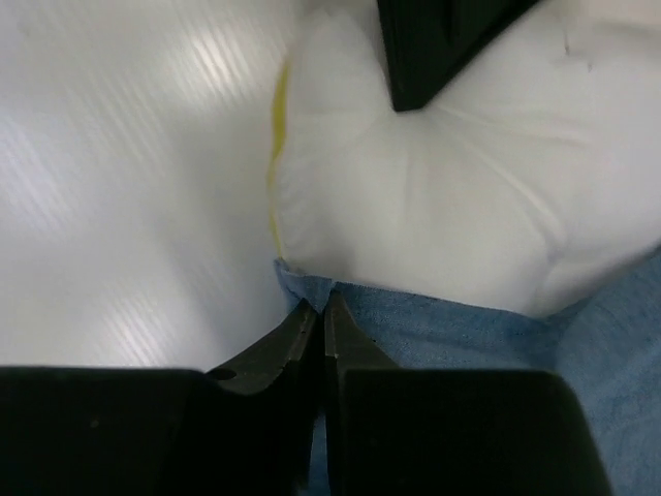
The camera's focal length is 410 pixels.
Is point (x=602, y=405) at less than 20 inches from the camera?
yes
Is point (x=556, y=284) at less than 3.2 inches from the camera?
no
Is point (x=639, y=380) at less than 20 inches from the camera?
yes
Is point (x=62, y=301) at less than 4 inches from the camera?
no
Is point (x=551, y=24) at less than 5 inches from the camera?
no
